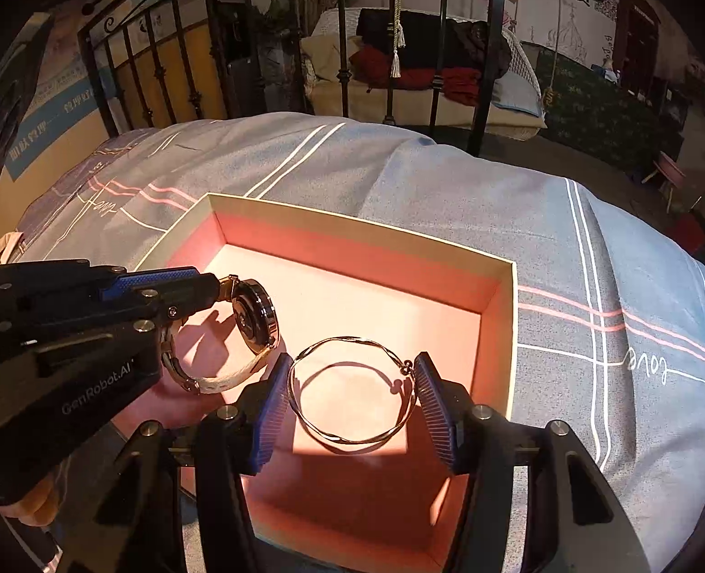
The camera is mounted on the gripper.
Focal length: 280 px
Give the pixel coordinates of a wristwatch.
=> (x=258, y=315)
What's the straight distance from the box at (x=503, y=310) over to pixel (x=281, y=461) in inches?
=> Approximately 5.2 in.
What is the direct line distance between pixel (x=542, y=412) and pixel (x=590, y=288) in inches?
=> Approximately 4.8 in.
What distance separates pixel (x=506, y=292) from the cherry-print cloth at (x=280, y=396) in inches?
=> I'd need a view that shows the cherry-print cloth, and this one doesn't.
Let me know the depth of pixel (x=353, y=239). Use inches.
=> Approximately 6.1 in.
